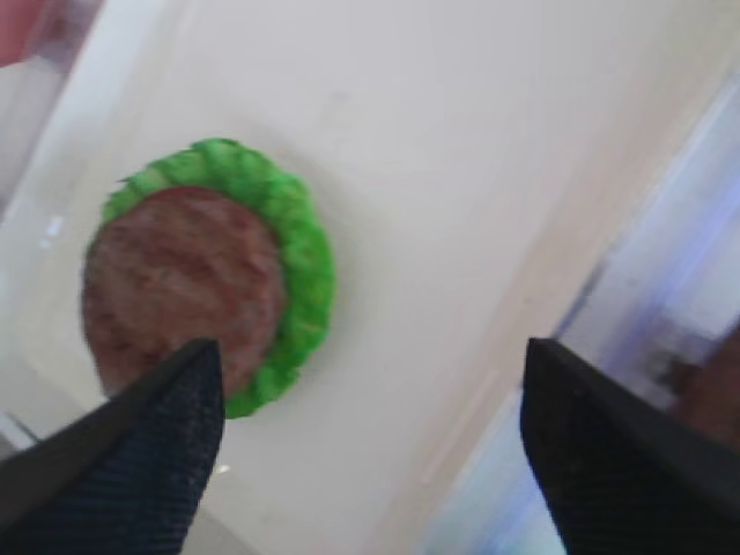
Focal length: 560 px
Compared with the jaws, the meat patty at column 183, row 268 is off to the left.
Along the gripper's pointing direction, the meat patty at column 183, row 268 lies ahead of the fingertips by 114 millimetres.
